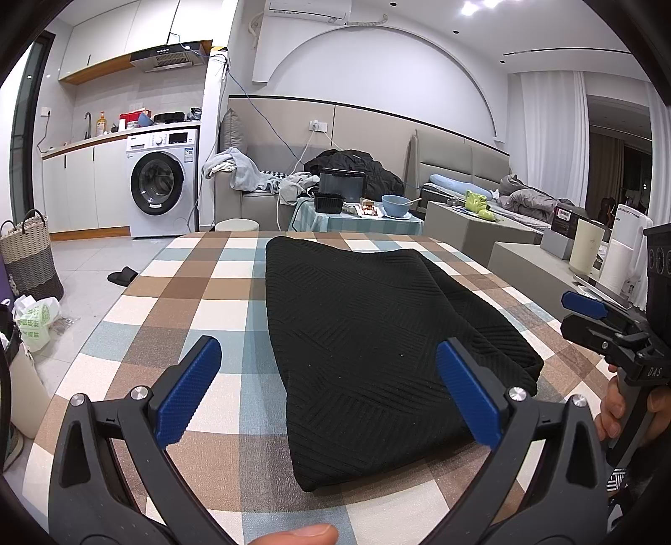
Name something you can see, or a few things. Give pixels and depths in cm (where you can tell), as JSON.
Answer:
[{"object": "basket", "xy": [29, 256]}, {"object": "pale blue bowl", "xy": [396, 206], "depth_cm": 134.8}, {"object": "teal-and-white checked cloth", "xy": [369, 224], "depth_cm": 130.5}, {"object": "washing machine", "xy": [162, 180], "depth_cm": 172.8}, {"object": "folded garment", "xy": [378, 336], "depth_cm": 28.1}]

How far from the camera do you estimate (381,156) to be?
270.8cm

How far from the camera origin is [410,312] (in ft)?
1.09

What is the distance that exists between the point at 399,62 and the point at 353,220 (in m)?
2.55

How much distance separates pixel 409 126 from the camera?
2633 mm

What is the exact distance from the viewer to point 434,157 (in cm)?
271.7

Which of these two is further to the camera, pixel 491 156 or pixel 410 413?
pixel 491 156

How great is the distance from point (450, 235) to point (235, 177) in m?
1.42

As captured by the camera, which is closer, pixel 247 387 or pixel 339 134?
pixel 247 387

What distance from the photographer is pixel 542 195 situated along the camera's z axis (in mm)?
1893

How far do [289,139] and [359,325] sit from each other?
2.51 metres

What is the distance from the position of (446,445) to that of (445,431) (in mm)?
14

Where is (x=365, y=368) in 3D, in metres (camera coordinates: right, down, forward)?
(0.038, 0.101, 0.234)

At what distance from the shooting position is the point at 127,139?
4.884 ft

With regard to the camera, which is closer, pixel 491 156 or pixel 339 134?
pixel 339 134

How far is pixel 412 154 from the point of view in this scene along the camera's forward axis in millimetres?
2725

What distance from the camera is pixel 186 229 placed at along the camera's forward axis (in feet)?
6.27

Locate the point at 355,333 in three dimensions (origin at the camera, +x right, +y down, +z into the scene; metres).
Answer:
(0.034, 0.078, 0.282)
